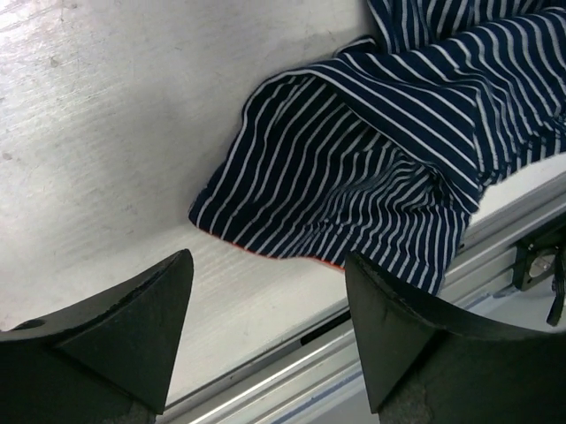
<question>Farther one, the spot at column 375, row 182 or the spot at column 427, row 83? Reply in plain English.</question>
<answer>The more distant is the spot at column 375, row 182.</answer>
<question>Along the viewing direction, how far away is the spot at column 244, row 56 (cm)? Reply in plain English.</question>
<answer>Estimated at 14 cm.</answer>
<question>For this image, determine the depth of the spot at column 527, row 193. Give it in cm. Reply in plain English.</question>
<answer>I'd estimate 27 cm.</answer>
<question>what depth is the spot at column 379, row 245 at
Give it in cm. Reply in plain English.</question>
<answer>Somewhere near 20 cm.</answer>
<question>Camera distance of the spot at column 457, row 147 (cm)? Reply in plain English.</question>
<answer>About 15 cm from the camera.</answer>
